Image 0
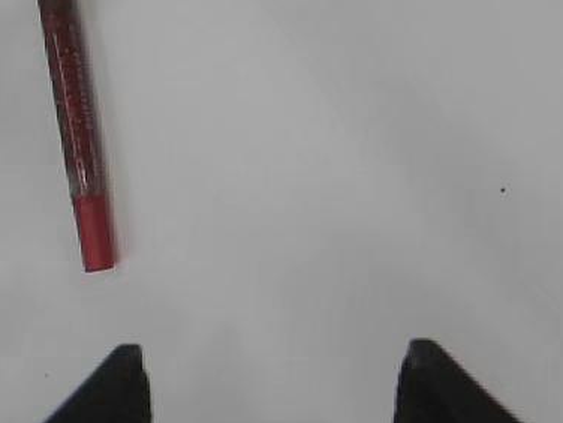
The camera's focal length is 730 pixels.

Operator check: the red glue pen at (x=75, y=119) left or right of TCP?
left

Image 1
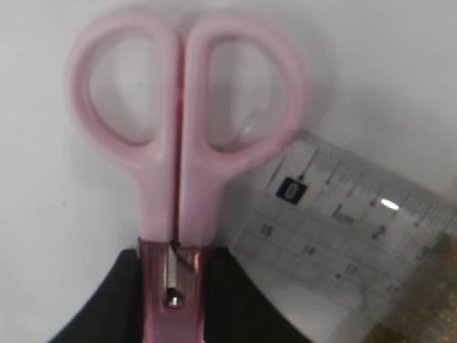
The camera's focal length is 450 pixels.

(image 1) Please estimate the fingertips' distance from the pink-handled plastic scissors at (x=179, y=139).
1.5 inches

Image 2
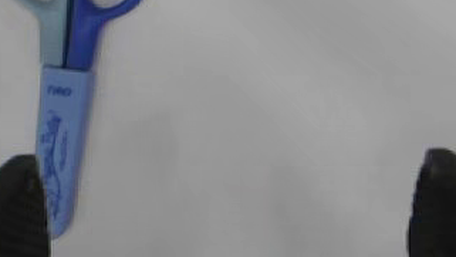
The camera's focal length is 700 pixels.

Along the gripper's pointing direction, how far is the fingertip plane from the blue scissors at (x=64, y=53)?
5.3 inches

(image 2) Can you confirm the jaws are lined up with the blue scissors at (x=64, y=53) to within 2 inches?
no

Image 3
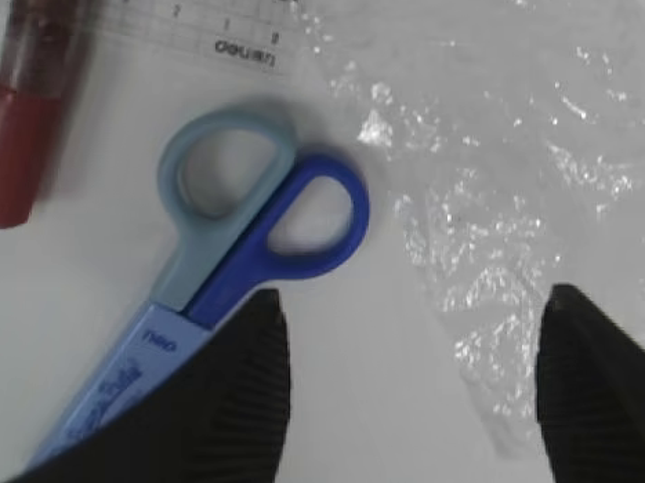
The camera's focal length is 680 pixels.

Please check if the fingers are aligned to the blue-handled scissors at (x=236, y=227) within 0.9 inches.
no

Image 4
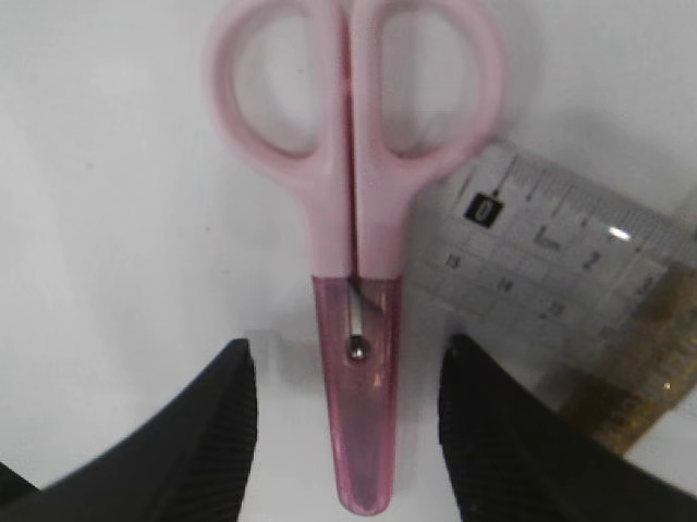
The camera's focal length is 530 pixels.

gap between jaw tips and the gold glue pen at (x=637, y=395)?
2.3 inches

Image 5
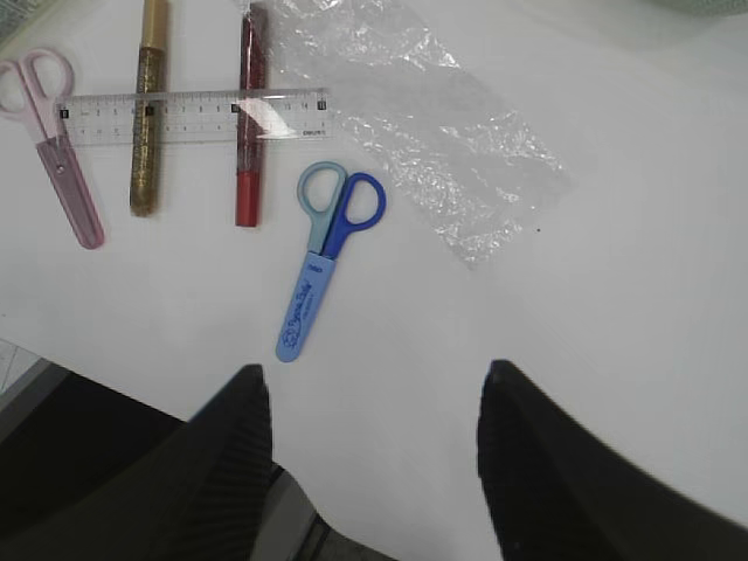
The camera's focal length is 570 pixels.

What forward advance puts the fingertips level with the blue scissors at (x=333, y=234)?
8.6 inches

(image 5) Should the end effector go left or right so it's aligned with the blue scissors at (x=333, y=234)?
left

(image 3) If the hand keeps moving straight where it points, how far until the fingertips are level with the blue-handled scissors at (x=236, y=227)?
1.8 inches

